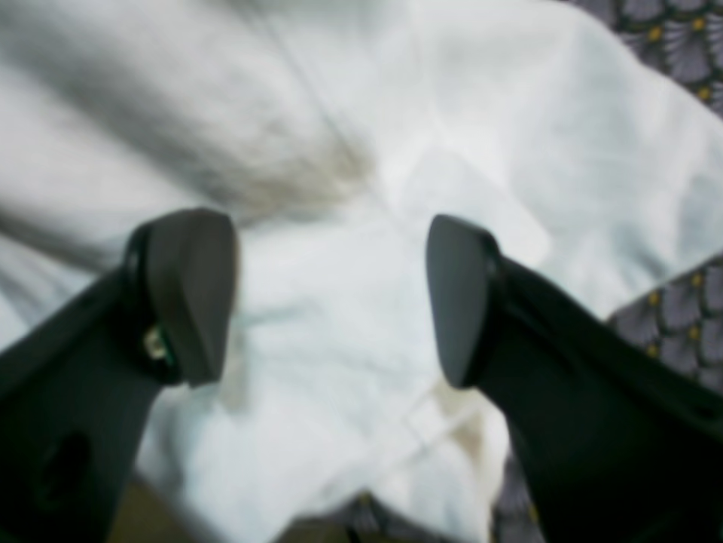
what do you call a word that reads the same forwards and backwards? a palindrome
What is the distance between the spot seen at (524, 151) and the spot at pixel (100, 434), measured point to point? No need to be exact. 159 mm.
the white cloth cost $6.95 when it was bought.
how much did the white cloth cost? $6.95
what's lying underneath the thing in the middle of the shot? a dark surface with a repeating fan-like pattern and little yellow dots is under the pale cloth.
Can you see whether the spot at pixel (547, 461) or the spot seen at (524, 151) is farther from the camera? The spot seen at (524, 151).
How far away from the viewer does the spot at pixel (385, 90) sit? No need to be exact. 135 mm.
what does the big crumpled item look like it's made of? it looks like soft fabric.
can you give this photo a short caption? gripper reaching over a rumpled white cloth
